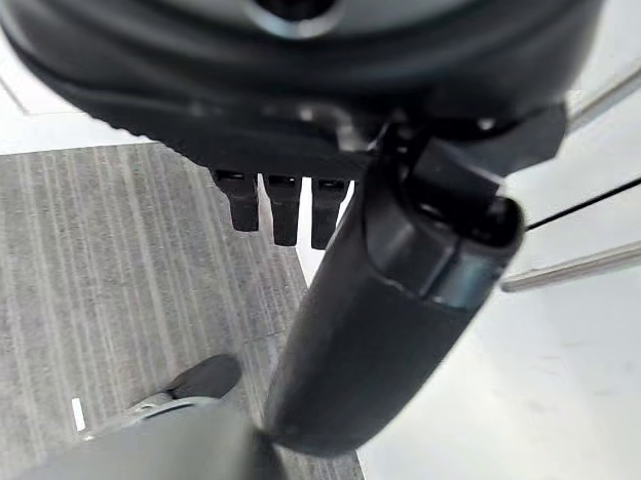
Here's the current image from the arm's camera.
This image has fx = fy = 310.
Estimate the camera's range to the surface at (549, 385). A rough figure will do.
It's roughly 19 cm from the lens.
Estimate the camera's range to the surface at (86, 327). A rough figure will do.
It's roughly 54 cm from the lens.
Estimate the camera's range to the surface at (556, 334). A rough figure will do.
It's roughly 18 cm from the lens.
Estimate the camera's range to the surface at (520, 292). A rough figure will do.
It's roughly 19 cm from the lens.
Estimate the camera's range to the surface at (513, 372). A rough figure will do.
It's roughly 22 cm from the lens.
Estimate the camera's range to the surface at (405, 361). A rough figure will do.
It's roughly 6 cm from the lens.
